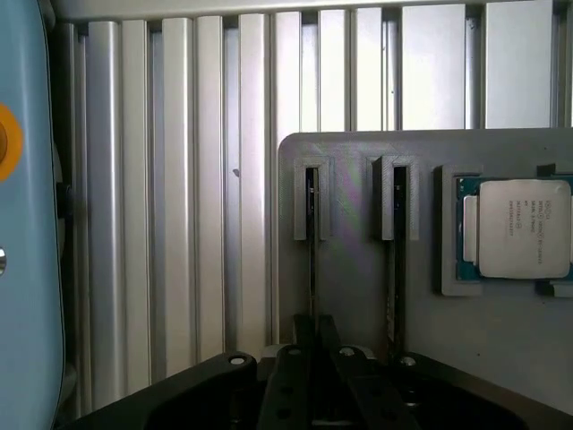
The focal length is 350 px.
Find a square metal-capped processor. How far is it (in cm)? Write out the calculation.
Pixel: (524, 219)
Edge pixels: (524, 179), (524, 278)
Apparent size = 278 - 179 = 99 px
Actual size ~ 4.2 cm
Depth = focal length * actual size / apparent size = 350 * 4.2 / 99 = 14.8 cm
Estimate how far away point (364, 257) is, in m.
0.166
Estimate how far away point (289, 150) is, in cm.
17.0
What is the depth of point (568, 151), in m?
0.158
